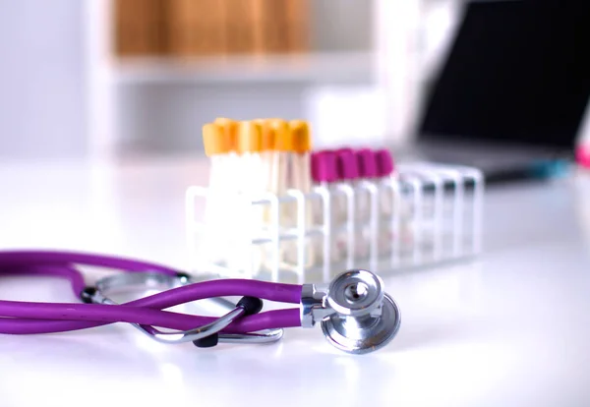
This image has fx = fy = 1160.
**Question:** From the camera, how far is the stethoscope chest piece seen at x=354, y=312?
**Answer:** about 0.69 metres

**Question:** Give the depth of the test tube rack seen at x=330, y=242 relative to the camera.
**Answer:** about 0.88 metres

**Question:** I want to know how far the point at x=461, y=63 is from the camera.
**Answer:** about 1.85 metres

**Question:** What's the camera depth reading for the test tube seen at x=249, y=194?
**Answer:** about 0.85 metres

